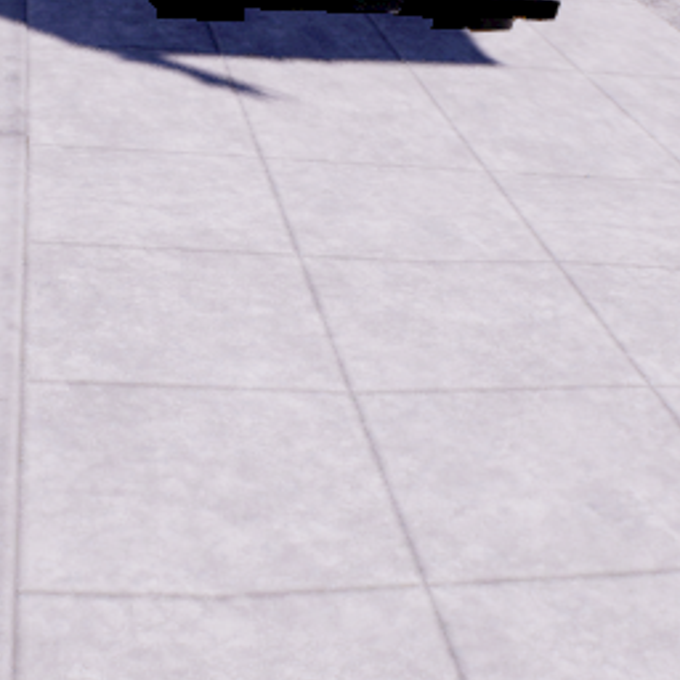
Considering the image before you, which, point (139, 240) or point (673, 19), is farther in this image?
point (673, 19)

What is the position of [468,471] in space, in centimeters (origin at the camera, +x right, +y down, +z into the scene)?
(43, 43, 325)

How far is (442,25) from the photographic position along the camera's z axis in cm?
613

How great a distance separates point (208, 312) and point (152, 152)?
1241 millimetres

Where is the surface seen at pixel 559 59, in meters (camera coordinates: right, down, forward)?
(1.52, -2.00, 6.07)

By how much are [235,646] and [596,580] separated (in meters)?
1.20

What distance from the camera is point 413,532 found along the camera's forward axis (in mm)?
3019

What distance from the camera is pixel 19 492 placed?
2773 mm

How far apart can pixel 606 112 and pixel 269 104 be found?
2.18m

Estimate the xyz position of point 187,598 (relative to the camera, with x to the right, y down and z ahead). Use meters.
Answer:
(-0.48, 0.75, 2.67)

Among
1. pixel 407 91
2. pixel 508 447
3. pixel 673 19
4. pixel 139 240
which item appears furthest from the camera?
pixel 673 19

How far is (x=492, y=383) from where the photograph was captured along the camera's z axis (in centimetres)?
360

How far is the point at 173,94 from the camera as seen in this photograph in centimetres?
481

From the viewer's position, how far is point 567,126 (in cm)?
534

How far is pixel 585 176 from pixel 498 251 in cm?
102

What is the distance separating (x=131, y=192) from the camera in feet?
13.3

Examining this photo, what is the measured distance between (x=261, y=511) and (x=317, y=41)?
378 centimetres

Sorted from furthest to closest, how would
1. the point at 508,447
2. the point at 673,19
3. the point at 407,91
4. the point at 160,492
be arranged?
the point at 673,19
the point at 407,91
the point at 508,447
the point at 160,492

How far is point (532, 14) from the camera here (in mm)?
5469

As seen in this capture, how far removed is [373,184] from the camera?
4.49 meters

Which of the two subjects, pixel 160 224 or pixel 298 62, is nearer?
pixel 160 224

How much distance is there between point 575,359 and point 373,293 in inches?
33.8

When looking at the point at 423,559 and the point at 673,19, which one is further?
the point at 673,19
